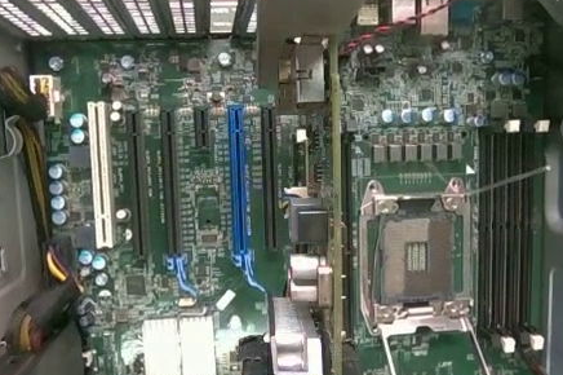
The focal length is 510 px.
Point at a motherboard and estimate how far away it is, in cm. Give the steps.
Position in the image: (191, 181)
Edges: (52, 208), (540, 204)
Apparent size = √((540 - 52)² + (208 - 204)²) = 488 px
True size ≈ 31.6 cm
Distance from the camera = focal length · true size / apparent size = 510 · 31.6 / 488 = 33.0 cm
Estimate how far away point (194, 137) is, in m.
0.313
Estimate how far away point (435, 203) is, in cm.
33.3
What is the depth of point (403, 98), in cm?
32.6
